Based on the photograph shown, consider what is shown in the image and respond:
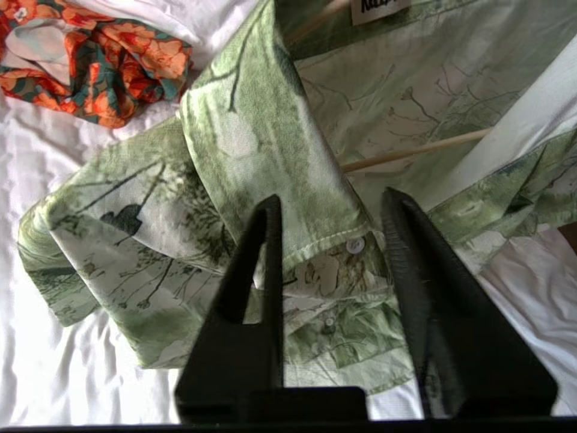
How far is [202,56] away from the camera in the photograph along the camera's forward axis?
0.852m

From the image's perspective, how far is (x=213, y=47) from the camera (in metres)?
0.848

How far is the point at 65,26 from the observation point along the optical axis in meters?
0.768

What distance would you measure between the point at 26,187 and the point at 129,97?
255mm

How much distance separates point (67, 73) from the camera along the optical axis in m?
0.779

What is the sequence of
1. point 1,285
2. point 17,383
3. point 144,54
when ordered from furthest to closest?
1. point 144,54
2. point 1,285
3. point 17,383

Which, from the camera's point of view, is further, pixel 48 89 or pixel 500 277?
pixel 48 89

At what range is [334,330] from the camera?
1.803 feet

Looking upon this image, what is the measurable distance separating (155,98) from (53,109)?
0.204 meters

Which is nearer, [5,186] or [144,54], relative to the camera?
[5,186]

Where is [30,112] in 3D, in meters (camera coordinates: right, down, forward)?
(-0.524, -0.211, 0.788)

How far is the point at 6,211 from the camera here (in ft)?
2.179

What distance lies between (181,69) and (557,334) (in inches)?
33.01

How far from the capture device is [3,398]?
513 millimetres

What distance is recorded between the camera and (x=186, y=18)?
81.0 centimetres

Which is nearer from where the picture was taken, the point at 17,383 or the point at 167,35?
the point at 17,383

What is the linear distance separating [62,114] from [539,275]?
970mm

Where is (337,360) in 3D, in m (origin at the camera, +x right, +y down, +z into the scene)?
(0.068, 0.201, 0.532)

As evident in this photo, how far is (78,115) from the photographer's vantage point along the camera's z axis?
785 mm

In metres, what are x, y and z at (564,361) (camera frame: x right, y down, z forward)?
(0.432, 0.227, 0.582)

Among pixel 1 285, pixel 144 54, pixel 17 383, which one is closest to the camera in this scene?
pixel 17 383

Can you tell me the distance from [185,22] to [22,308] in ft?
2.035

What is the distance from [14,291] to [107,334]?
165 millimetres
